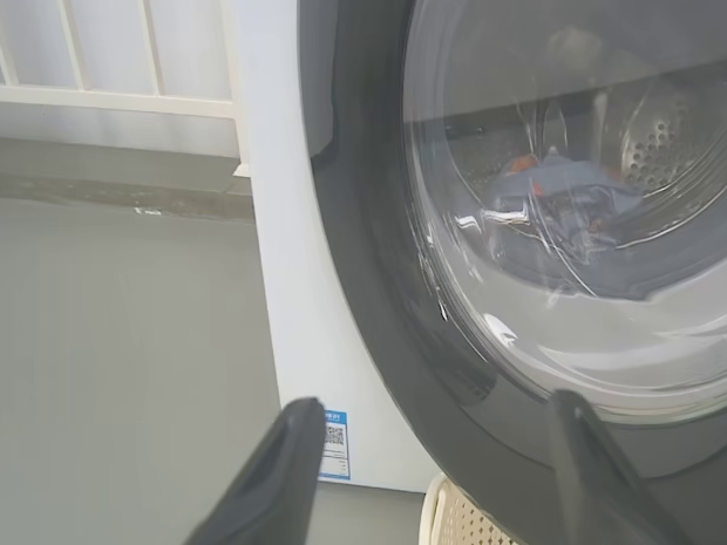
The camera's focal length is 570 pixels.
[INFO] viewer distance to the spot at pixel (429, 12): 44.6 cm.
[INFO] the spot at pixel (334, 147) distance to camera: 49.1 cm.
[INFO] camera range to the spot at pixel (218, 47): 132.9 cm.
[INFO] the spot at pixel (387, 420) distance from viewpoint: 64.1 cm.
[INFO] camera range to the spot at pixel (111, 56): 138.3 cm.
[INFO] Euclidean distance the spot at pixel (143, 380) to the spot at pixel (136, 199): 63.5 cm.
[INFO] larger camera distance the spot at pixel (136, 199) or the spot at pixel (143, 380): The spot at pixel (136, 199).
